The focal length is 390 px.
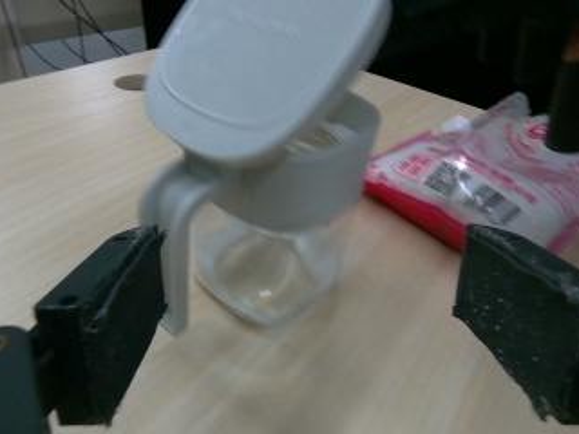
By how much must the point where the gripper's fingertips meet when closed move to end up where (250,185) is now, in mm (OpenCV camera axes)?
(-21, -19, 31)

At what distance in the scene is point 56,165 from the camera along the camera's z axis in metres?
0.296

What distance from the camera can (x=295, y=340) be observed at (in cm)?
20.0

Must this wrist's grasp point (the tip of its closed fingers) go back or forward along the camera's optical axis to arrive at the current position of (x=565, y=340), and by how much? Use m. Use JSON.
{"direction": "back", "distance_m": 0.046}

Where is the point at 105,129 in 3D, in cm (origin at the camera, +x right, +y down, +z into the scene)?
(-16.5, -7.9, 34.7)

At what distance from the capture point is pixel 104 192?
0.276 metres

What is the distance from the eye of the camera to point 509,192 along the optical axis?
9.58 inches

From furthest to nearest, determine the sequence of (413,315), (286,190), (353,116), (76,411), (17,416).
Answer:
(413,315)
(353,116)
(286,190)
(76,411)
(17,416)

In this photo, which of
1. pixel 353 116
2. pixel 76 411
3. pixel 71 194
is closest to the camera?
pixel 76 411

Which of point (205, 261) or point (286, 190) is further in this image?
point (205, 261)

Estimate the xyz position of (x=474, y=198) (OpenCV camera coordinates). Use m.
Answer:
(0.114, -0.012, 0.244)

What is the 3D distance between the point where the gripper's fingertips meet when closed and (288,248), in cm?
13.9

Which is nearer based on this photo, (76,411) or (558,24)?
(76,411)

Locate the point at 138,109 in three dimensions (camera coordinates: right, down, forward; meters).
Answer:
(-0.150, -0.107, 0.384)

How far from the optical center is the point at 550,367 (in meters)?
0.071

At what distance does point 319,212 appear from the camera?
157 mm

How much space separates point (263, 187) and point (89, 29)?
1.781 m

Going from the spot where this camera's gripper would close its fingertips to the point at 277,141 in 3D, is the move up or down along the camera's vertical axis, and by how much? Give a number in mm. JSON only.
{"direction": "up", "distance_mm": 31}

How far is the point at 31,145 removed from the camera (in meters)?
0.313

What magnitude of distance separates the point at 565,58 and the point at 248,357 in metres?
0.192

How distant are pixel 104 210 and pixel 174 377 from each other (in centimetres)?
13.5

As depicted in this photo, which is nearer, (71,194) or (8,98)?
(71,194)

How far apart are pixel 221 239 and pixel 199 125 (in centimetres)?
12.5

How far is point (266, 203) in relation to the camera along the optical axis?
148 millimetres

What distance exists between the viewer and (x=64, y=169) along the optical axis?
0.960ft

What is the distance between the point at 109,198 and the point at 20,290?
8.8 centimetres

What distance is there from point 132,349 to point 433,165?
23.8 centimetres
